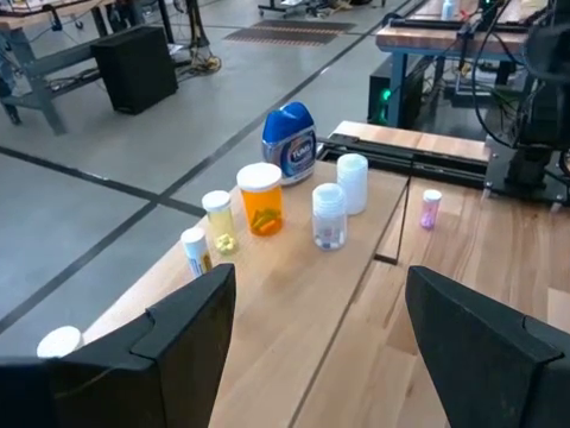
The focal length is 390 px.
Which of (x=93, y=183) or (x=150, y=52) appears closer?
(x=93, y=183)

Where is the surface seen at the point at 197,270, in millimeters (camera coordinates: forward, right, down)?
(326, -73, 48)

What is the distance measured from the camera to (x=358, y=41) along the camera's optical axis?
14.259 feet

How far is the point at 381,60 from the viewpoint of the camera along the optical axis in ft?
12.457

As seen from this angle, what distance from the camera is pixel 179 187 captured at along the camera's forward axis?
2.307 meters

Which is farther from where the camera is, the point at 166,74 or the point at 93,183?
the point at 166,74

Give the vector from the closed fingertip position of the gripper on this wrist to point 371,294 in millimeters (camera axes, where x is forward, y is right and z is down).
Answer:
(418, 106, 91)

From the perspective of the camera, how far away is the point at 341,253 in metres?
0.384

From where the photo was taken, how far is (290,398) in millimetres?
275

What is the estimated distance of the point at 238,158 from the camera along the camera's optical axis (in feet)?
8.271

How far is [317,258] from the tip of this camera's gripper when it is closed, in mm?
275

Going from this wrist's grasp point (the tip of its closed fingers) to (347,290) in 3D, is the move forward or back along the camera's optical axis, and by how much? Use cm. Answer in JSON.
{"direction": "forward", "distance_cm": 23.8}

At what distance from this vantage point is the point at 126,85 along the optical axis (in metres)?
3.031

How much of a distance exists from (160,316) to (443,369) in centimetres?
6.3

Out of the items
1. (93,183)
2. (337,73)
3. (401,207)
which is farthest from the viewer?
(337,73)

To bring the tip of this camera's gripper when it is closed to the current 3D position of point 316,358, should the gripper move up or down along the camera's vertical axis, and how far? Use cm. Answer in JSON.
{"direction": "down", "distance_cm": 9.3}

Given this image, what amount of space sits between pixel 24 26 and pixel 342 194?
10.201 feet

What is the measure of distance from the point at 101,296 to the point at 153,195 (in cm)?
74.5

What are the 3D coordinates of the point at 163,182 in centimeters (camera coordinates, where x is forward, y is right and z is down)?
(237.0, -74.4, -19.2)

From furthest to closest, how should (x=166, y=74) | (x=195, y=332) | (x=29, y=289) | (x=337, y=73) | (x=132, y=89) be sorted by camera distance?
(x=337, y=73), (x=166, y=74), (x=132, y=89), (x=29, y=289), (x=195, y=332)

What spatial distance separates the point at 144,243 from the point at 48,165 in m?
1.273

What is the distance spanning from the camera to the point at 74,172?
2.558m

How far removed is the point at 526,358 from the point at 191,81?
4.003 metres

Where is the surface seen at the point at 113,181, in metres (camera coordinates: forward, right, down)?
(2.417, -1.070, -0.204)

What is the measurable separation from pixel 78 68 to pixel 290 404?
4.004 m

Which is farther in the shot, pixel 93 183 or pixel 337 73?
pixel 337 73

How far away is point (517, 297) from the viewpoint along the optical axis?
0.499 meters
